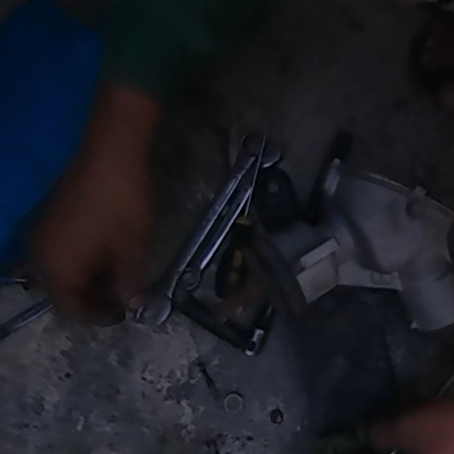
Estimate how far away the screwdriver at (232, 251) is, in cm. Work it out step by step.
Edge pixels: (262, 136), (240, 285)
Real size across the line of sight ≈ 14.1 cm
Apparent size = √((262 − 240)² + (285 − 136)²) = 151 px
Focal length ≈ 510 px
Distance from the camera = focal length × real size ÷ apparent size = 510 × 14.1 ÷ 151 = 47.6 cm
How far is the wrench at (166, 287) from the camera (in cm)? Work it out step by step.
Edge pixels: (264, 135), (144, 324)
Real size across the line of sight ≈ 21.3 cm
Apparent size = √((264 − 144)² + (324 − 135)²) = 224 px
Distance from the camera = focal length × real size ÷ apparent size = 510 × 21.3 ÷ 224 = 48.5 cm
